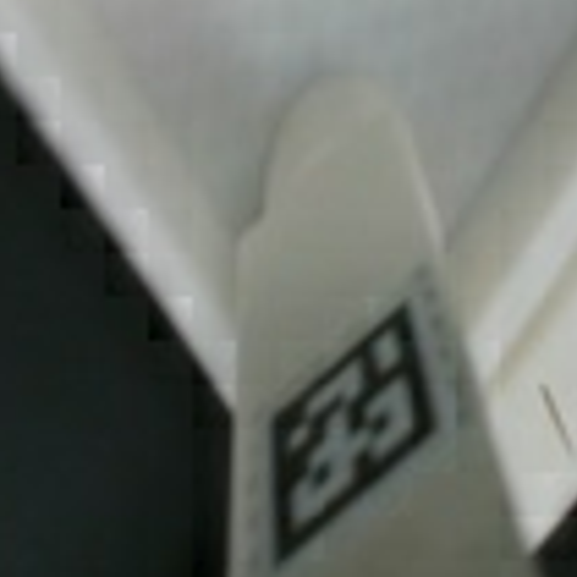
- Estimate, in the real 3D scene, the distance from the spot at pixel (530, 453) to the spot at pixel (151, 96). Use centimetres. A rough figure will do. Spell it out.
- Nine centimetres.
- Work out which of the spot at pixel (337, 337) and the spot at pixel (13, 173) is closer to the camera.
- The spot at pixel (337, 337).
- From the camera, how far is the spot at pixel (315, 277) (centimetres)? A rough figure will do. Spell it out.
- Twelve centimetres.
